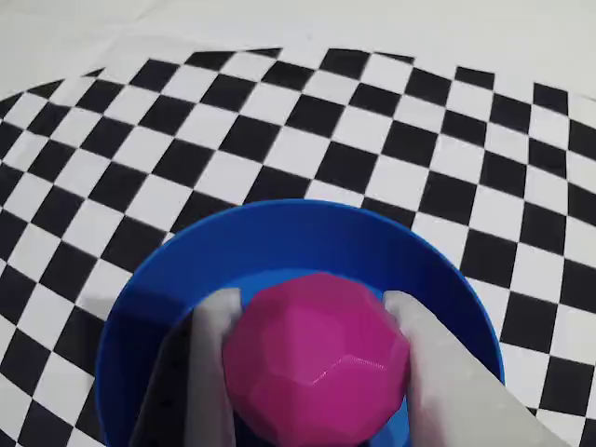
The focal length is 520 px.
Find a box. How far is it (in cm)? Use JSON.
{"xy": [295, 223], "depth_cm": 14.8}
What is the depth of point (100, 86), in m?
0.216
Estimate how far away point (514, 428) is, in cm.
6.8
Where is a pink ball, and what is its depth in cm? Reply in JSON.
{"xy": [317, 367], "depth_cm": 8.1}
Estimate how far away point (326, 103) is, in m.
0.213
